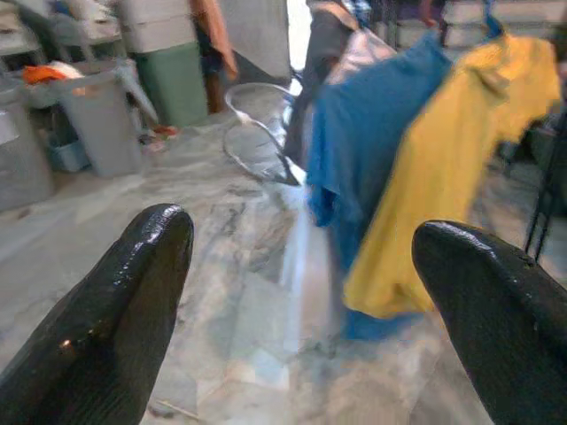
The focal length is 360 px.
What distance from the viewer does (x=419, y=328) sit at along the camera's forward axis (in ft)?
3.28

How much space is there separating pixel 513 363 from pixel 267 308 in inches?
42.04

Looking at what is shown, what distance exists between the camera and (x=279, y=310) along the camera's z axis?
3.561ft

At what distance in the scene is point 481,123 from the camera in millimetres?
596

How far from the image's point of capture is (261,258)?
1.29 m

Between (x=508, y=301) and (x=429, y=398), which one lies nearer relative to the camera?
(x=508, y=301)

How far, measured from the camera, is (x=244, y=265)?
126.6cm

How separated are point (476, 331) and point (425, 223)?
34 millimetres

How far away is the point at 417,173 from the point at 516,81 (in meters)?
0.25

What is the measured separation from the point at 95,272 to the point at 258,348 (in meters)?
0.98

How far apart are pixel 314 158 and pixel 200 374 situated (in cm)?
68.6

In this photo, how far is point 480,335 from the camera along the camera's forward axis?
7.5 centimetres

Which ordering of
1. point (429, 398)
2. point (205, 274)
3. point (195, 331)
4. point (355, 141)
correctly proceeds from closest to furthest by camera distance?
point (355, 141) → point (429, 398) → point (195, 331) → point (205, 274)

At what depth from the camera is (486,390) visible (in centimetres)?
7.4

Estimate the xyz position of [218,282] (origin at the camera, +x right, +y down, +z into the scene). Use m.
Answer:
(-0.230, 0.237, 1.201)

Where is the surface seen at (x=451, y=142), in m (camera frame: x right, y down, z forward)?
(0.249, -0.103, 0.553)

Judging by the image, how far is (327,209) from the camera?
583 millimetres

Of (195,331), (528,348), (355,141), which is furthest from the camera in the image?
(195,331)

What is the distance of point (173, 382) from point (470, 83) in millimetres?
924

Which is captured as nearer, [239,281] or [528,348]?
[528,348]

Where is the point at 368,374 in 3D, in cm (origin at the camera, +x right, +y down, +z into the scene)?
(20.1, 40.8, 89.8)

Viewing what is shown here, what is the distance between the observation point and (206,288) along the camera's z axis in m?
1.18
